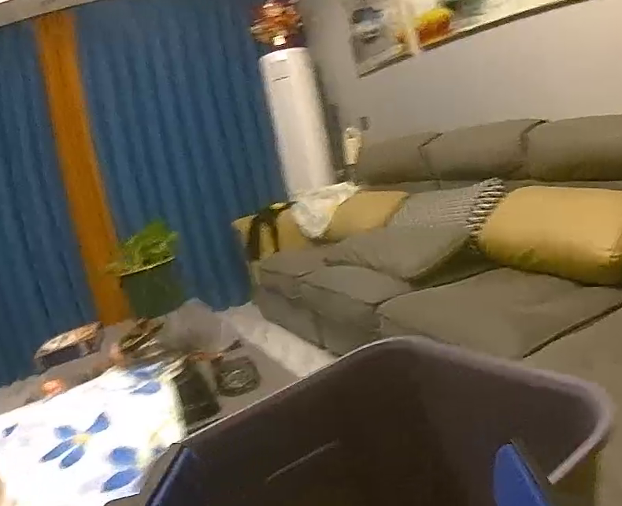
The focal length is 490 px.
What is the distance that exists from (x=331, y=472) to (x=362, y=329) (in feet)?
4.445

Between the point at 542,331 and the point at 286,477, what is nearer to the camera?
the point at 286,477

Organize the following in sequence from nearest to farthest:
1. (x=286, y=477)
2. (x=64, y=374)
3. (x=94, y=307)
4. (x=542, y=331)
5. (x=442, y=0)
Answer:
(x=286, y=477), (x=542, y=331), (x=64, y=374), (x=442, y=0), (x=94, y=307)

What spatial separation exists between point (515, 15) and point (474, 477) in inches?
83.42

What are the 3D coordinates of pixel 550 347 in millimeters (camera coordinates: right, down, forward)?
(532, 196, 975)

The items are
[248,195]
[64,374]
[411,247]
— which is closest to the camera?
[64,374]

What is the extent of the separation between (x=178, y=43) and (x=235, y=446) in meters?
3.450

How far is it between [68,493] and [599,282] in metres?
1.412

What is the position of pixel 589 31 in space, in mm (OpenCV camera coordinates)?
(1054, -918, 1550)

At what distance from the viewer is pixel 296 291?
2.233m

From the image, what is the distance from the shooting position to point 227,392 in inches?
42.20

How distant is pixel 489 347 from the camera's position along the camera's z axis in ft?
3.724

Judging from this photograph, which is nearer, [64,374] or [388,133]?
[64,374]

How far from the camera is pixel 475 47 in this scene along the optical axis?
84.02 inches

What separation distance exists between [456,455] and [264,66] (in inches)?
132.63

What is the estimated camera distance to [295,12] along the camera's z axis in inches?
128.37

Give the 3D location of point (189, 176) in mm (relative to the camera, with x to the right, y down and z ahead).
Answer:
(-845, -549, 3314)

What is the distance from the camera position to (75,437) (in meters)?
0.463

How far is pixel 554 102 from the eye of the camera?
5.959ft

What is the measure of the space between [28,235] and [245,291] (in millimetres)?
1606

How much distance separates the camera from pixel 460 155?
2.156 meters

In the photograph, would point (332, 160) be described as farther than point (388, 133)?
Yes

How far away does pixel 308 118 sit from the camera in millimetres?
3288
